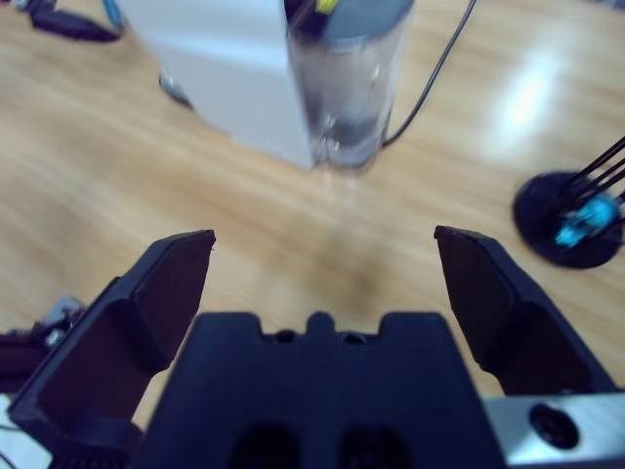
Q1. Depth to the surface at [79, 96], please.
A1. 449 mm

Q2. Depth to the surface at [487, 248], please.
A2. 92 mm

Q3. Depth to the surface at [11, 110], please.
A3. 463 mm

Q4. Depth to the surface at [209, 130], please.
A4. 399 mm

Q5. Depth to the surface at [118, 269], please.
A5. 351 mm

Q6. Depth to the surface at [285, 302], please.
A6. 317 mm

